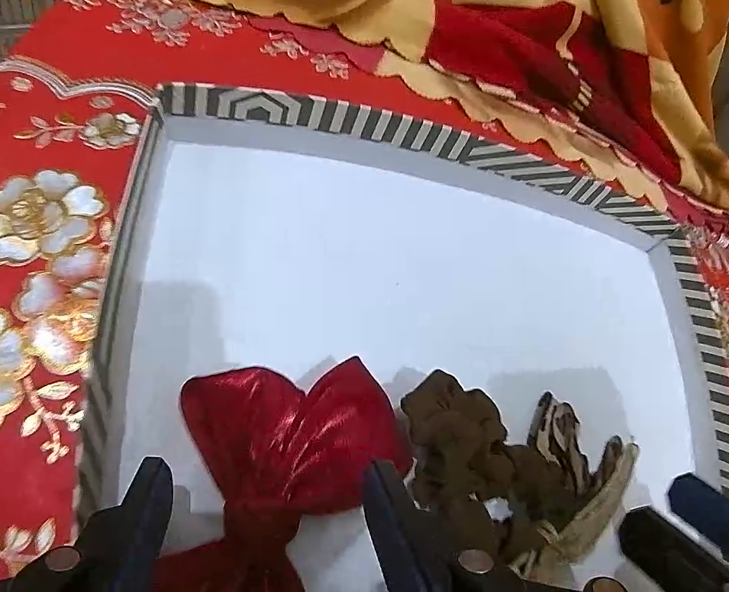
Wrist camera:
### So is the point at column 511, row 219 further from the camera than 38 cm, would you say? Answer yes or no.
No.

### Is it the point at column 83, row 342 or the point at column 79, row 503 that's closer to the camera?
The point at column 79, row 503.

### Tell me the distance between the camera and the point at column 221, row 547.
11.6 cm.

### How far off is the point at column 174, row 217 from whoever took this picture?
18.3 cm.

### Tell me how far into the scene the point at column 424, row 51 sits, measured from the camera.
30.2 cm.

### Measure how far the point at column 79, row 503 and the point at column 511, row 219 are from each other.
23.9 cm.

